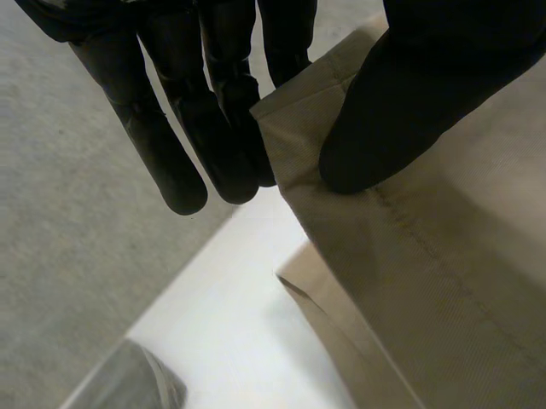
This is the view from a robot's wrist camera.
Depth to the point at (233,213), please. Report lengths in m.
0.684 metres

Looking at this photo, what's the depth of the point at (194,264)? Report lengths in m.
0.628 metres

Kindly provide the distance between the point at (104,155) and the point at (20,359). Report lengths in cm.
37.3 centimetres

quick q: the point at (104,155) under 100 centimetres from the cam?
yes

